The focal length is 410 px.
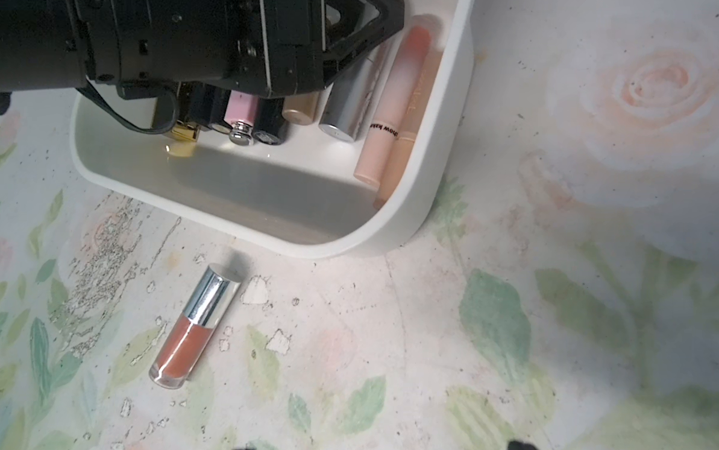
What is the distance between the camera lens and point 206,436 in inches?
10.06

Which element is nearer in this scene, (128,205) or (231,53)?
(231,53)

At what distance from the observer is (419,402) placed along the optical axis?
0.21 metres

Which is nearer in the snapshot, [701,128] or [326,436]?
[701,128]

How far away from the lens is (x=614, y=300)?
182mm

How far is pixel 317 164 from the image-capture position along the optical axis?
10.46 inches

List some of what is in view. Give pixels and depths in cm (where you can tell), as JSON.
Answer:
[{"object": "lipstick", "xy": [196, 323], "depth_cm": 25.5}, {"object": "storage box", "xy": [261, 225]}]

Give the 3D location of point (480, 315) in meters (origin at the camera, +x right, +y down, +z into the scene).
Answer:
(0.062, 0.043, 0.205)

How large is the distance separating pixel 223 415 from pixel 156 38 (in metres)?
0.20

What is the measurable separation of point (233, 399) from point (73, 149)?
0.18 metres

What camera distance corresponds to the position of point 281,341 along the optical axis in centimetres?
24.9

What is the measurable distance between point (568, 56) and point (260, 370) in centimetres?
24.2

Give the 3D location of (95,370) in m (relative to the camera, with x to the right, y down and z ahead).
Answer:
(-0.198, 0.102, 0.310)

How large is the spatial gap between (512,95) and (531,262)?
0.09m

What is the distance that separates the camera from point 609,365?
0.18 m

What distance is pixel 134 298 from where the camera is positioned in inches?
12.21

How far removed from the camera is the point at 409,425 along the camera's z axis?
20.7cm

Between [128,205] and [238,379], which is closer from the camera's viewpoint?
[238,379]
